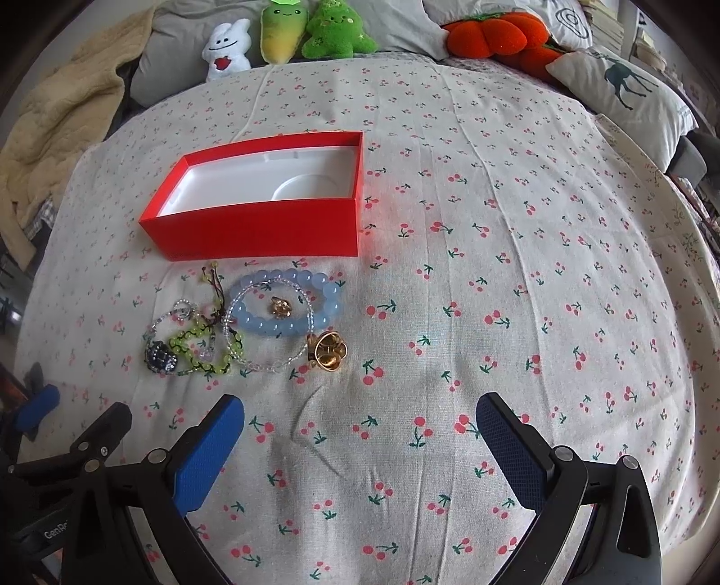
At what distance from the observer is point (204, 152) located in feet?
0.647

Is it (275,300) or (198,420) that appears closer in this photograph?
(198,420)

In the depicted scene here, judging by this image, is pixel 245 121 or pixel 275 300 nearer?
pixel 275 300

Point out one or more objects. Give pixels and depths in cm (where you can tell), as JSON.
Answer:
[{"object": "green bead bracelet", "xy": [197, 348]}, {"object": "pale blue bead bracelet", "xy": [290, 307]}, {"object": "deer-print pillow", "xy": [625, 88]}, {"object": "open red box", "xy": [261, 224], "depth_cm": 17.2}, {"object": "gold flower brooch", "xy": [328, 351], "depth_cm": 16.9}]

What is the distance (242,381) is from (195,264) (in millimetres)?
115

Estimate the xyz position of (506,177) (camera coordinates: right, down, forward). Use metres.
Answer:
(0.154, -0.148, 0.237)

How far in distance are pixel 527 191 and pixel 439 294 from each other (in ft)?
0.570

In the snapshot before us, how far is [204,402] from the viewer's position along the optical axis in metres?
0.156

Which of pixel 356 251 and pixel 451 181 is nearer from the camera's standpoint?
pixel 356 251

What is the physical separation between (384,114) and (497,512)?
16.52 inches

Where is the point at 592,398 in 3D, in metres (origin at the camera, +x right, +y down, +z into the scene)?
(0.168, 0.060, 0.143)

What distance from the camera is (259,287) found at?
19.1 cm

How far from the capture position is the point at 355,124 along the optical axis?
28.1 cm

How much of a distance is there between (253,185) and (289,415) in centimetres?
17.8

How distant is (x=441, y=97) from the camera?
0.302 m

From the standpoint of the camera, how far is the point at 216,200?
192mm

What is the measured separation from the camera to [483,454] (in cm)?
13.2

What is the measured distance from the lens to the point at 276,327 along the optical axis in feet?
0.587
